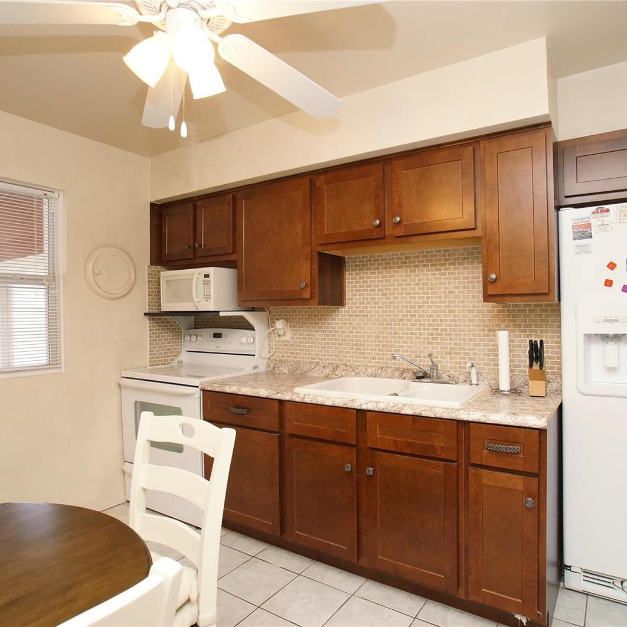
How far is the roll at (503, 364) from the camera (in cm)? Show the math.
Endpoints: (502, 328), (505, 393)
Real size ≈ 33.5 cm
Apparent size = √((505 - 502)² + (393 - 328)²) = 65 px
Focal length ≈ 420 px
Depth = focal length × real size / apparent size = 420 × 33.5 / 65 = 216.5 cm
